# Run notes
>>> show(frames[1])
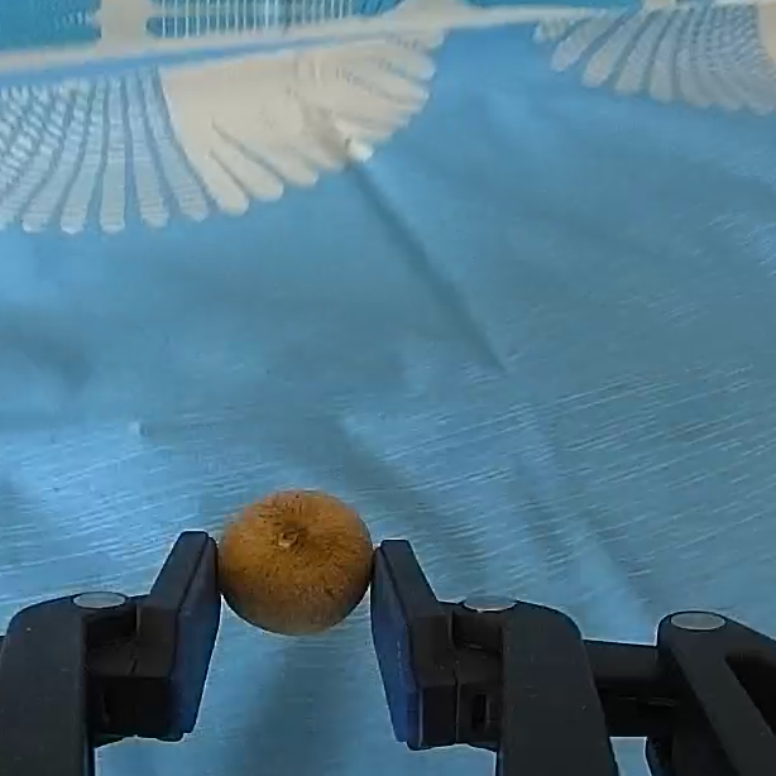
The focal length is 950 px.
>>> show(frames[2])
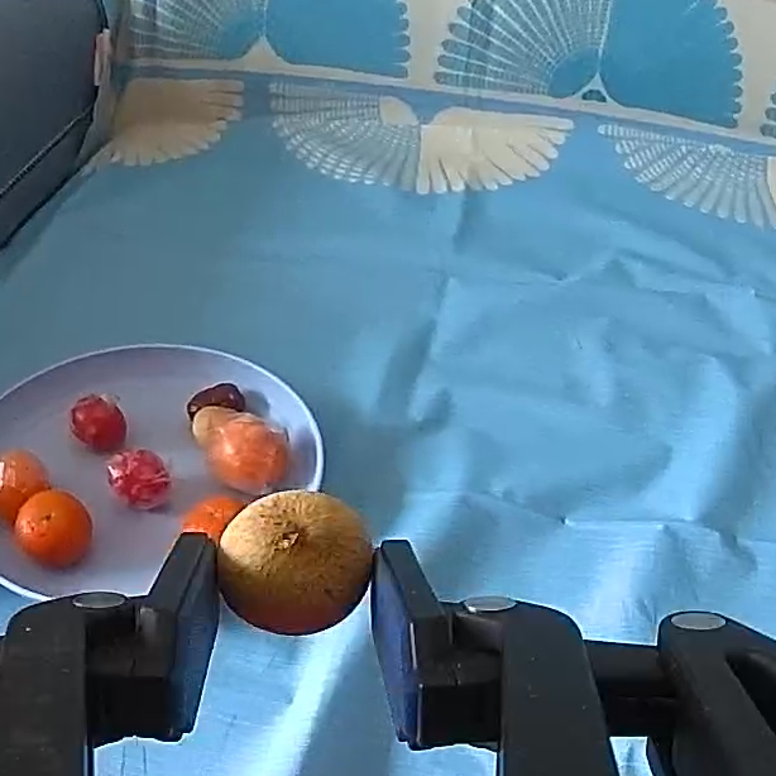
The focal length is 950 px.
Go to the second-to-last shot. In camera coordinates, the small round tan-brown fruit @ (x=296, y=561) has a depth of 5 in.
